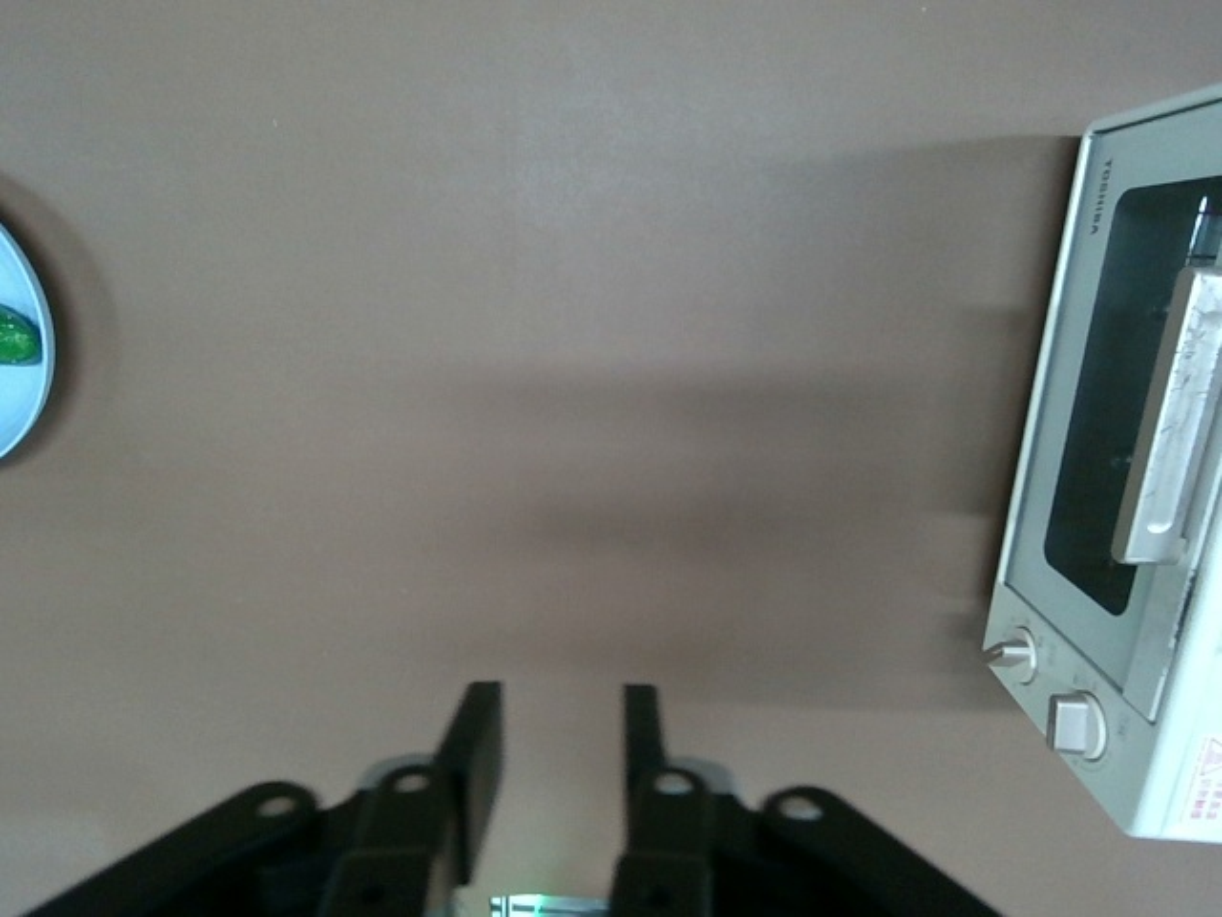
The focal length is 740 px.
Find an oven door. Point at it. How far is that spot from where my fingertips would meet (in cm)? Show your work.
Where the fingertips would meet: at (573, 712), depth ≈ 15.5 cm
Oven door: at (1093, 447), depth ≈ 42.8 cm
Forward = object depth - fingertip depth = 42.8 - 15.5 = 27.3 cm
Right of the fingertips ≈ 28.7 cm
Down from the fingertips ≈ -6.0 cm
Distance = √(forward² + right² + down²) = √(27.3² + 28.7² + (-6.0)²) = 40.1 cm
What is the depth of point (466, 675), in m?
0.588
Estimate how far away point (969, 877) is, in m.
0.628
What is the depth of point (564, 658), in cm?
58.1
